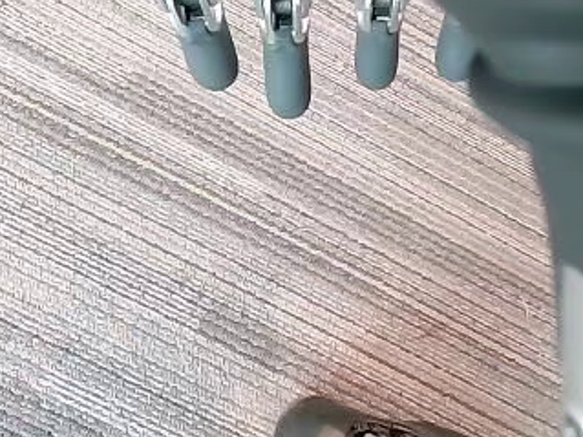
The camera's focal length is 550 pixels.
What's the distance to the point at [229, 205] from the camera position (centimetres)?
Around 46.2 cm.
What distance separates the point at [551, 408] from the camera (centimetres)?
Around 45.3 cm.
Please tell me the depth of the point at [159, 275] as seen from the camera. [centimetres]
Around 44.9 cm.
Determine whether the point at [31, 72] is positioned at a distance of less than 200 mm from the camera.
No.
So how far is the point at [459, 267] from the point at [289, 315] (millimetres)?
Around 152 mm.
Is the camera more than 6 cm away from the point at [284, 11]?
Yes.
